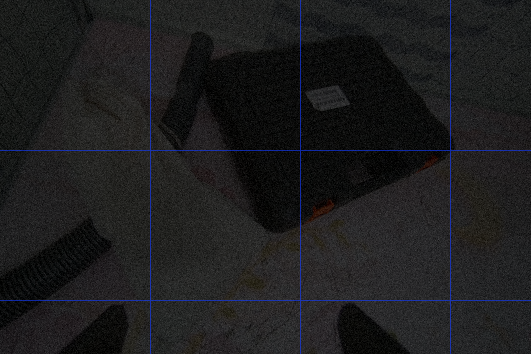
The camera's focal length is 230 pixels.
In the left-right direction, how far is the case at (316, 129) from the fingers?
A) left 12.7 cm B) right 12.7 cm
B
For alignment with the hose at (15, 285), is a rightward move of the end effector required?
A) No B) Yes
A
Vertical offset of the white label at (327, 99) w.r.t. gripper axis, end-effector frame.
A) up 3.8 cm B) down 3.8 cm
A
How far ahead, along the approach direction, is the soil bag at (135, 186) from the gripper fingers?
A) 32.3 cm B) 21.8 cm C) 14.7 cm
C
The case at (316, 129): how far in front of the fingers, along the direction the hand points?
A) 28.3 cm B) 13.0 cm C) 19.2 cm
A
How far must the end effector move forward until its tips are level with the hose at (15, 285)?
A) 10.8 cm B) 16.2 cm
A
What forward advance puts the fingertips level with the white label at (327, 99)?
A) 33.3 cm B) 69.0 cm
A
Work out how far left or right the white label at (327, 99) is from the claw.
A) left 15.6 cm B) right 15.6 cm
B
